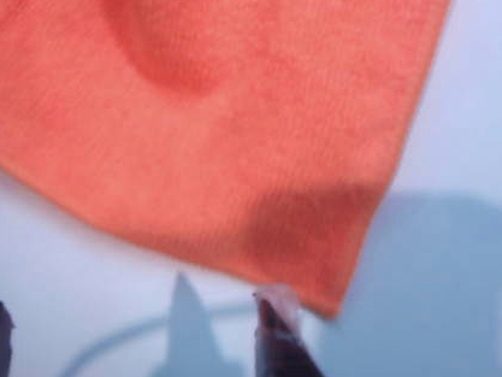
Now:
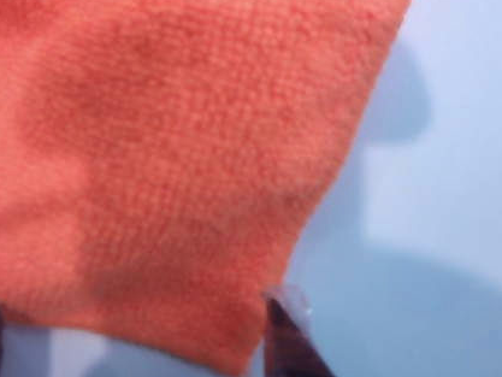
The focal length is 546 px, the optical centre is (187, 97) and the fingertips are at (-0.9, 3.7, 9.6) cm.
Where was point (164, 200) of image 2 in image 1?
[279, 179]
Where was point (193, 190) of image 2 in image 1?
[296, 173]
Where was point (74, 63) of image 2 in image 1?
[226, 109]
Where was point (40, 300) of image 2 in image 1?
[206, 239]
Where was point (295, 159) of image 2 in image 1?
[360, 161]
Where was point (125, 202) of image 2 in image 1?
[257, 179]
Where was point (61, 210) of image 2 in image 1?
[220, 188]
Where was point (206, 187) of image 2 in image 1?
[304, 171]
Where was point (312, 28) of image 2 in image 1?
[364, 82]
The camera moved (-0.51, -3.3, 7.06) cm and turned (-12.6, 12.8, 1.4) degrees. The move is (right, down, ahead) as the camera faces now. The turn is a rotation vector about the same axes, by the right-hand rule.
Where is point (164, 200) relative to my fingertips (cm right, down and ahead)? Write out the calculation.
Same point in image 1: (279, 179)
Lens distortion: small
Corrected for the turn = (279, 179) rotated by (12.6, -12.8, -1.4) degrees = (156, 57)
Parallax in y = 57 - 200 = -143 px
Pixels from centre = 57 - 97 = -40 px
Depth = (focal length × move down - pixels from centre × move ahead) / parallax = (546 × (-3.3) - (-40) × 7.06) / (-143) = (-1801.8 - (-282.4)) / (-143) = -1519.4 / (-143) = 10.6 cm
Right of the camera = (x - centre x) × depth / focal length = (164 - 187) × 10.6 / 546 = -0.4 cm
Down from the camera = (y - centre y) × depth / focal length = (200 - 97) × 10.6 / 546 = 2.0 cm
From the fingertips = (right, down, depth) - fingertips = (-0.4, 2.0, 10.6) - (-0.9, 3.7, 9.6) = (0.5, -1.7, 1.0) cm
Between the fingers? no
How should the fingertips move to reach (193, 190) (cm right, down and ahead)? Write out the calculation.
Same point in image 1: (296, 173)
Lens distortion: small
Corrected for the turn = (296, 173) rotated by (12.6, -12.8, -1.4) degrees = (172, 50)
Parallax in y = 50 - 190 = -140 px
Pixels from centre = 50 - 97 = -47 px
Depth = (focal length × move down - pixels from centre × move ahead) / parallax = (546 × (-3.3) - (-47) × 7.06) / (-140) = (-1801.8 - (-331.82)) / (-140) = -1469.98 / (-140) = 10.5 cm
Right of the camera = (x - centre x) × depth / focal length = (193 - 187) × 10.5 / 546 = 0.1 cm
Down from the camera = (y - centre y) × depth / focal length = (190 - 97) × 10.5 / 546 = 1.8 cm
From the fingertips = (right, down, depth) - fingertips = (0.1, 1.8, 10.5) - (-0.9, 3.7, 9.6) = (1.0, -1.9, 0.9) cm
Between the fingers? no
